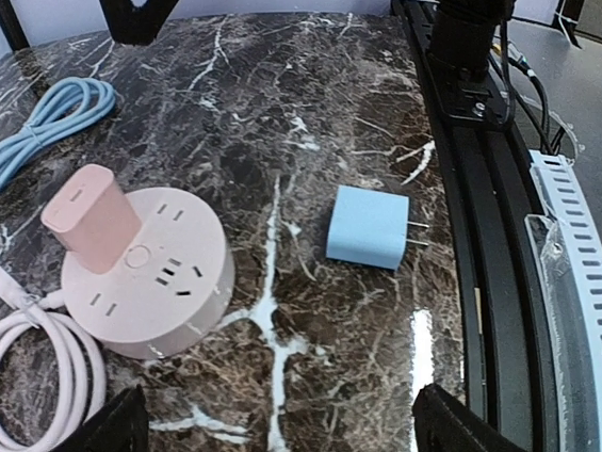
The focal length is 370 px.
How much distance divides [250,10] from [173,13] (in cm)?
13.3

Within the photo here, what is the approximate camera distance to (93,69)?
0.379 m

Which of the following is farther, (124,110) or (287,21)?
(287,21)

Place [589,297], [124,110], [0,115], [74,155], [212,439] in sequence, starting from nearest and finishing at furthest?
[212,439] → [589,297] → [74,155] → [124,110] → [0,115]

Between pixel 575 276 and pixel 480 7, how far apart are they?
0.720 ft

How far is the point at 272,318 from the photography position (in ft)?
0.640

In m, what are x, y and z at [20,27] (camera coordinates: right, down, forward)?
(-0.567, -0.407, 0.512)

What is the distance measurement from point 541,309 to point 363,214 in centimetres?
12.8

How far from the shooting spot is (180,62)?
0.367 metres

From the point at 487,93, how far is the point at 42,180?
1.363ft

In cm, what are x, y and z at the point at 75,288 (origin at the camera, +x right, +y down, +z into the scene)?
(-12.4, 3.5, 17.3)

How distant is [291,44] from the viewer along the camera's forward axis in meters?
0.376

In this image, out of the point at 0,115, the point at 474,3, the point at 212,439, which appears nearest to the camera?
the point at 212,439

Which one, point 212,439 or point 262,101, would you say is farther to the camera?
point 262,101

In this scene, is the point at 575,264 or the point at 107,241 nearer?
the point at 107,241

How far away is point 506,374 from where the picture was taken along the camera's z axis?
168mm

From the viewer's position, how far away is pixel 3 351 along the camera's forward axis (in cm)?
17.0

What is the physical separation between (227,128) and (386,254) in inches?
6.78

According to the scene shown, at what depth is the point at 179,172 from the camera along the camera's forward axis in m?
0.262

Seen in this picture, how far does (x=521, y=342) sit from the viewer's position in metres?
0.178

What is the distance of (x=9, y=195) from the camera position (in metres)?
0.257

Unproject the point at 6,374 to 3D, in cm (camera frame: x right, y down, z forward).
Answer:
(-18.5, 9.7, 16.6)

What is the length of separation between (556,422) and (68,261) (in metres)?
0.293
